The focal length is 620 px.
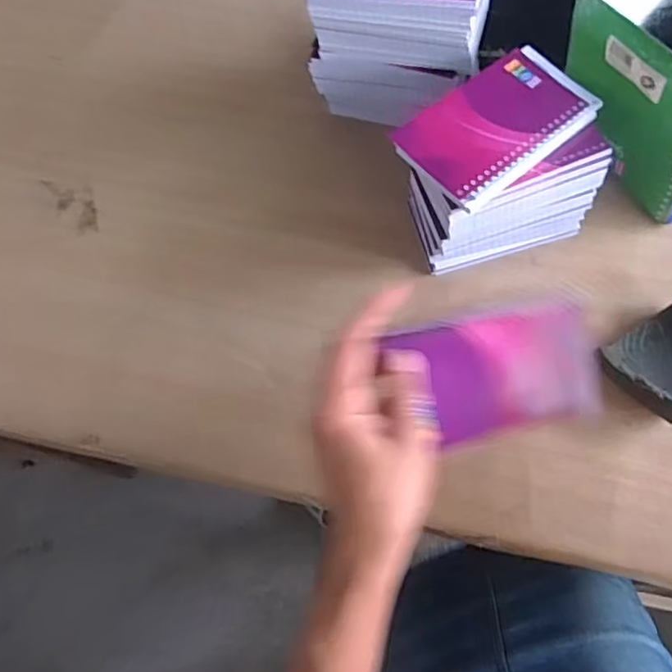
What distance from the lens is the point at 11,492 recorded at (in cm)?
154.9

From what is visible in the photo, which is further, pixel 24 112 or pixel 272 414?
pixel 24 112

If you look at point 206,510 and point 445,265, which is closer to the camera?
point 445,265

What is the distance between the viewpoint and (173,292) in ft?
1.800

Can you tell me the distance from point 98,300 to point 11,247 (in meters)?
0.114

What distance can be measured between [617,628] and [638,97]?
47.4 centimetres

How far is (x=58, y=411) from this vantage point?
54.1cm

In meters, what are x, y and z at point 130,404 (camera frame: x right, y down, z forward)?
(-0.145, 0.049, 0.530)

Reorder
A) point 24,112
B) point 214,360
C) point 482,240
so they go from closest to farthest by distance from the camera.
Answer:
point 482,240 → point 214,360 → point 24,112

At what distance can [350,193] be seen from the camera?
0.597m

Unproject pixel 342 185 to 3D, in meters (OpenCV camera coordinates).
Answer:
(0.013, -0.148, 0.607)

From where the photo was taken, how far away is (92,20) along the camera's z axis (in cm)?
76.9

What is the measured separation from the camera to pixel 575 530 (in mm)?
414

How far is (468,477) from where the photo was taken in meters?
0.438

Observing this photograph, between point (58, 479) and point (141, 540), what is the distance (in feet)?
0.739

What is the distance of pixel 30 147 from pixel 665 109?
0.599 m

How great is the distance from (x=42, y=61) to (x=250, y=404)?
1.625 feet

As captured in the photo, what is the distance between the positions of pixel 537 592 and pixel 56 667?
3.837 feet

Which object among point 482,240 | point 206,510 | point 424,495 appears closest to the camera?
point 424,495

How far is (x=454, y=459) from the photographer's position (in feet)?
1.452

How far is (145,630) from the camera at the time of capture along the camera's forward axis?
1406mm

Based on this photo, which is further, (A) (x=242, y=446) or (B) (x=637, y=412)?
(A) (x=242, y=446)

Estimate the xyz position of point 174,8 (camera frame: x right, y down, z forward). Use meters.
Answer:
(-0.177, -0.389, 0.767)
